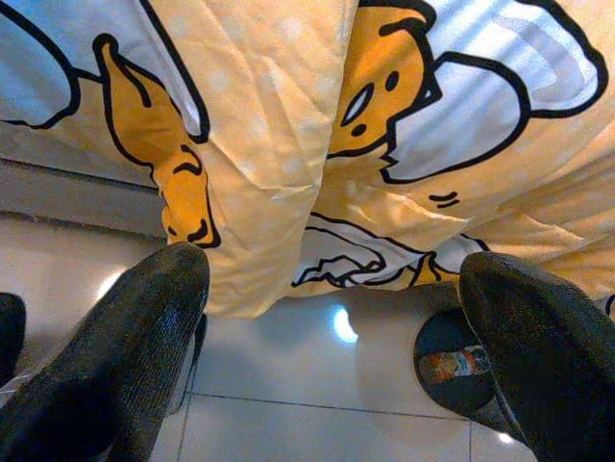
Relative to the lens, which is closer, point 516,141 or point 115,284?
point 115,284

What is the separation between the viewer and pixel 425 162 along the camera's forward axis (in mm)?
292

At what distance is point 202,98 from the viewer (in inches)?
8.34

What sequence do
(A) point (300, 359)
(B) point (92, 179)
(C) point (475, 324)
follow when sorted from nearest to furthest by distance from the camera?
(C) point (475, 324) < (B) point (92, 179) < (A) point (300, 359)

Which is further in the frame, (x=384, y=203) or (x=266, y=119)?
(x=384, y=203)

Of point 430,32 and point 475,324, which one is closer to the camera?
point 475,324

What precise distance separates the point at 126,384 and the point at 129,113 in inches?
9.95

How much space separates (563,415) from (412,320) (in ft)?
2.447

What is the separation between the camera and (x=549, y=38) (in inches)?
8.89

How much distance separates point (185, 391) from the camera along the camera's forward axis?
0.655 meters

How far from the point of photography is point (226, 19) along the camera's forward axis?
18.3cm

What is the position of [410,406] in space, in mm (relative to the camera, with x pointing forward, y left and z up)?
(742, -193, -334)

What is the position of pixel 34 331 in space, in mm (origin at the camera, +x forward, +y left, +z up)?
(616, 435, -159)

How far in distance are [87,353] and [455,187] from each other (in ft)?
0.982

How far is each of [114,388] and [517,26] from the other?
10.29 inches

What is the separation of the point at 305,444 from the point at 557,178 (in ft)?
1.941

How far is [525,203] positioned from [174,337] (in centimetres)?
35.4

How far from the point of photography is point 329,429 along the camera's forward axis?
2.282 ft

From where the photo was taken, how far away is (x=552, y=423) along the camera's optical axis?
7.0 centimetres

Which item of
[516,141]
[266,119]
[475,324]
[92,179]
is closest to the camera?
[475,324]

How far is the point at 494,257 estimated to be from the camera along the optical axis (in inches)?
3.65

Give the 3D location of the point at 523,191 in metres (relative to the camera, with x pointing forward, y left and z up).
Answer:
(0.322, -0.177, 0.033)

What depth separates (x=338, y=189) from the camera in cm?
33.6
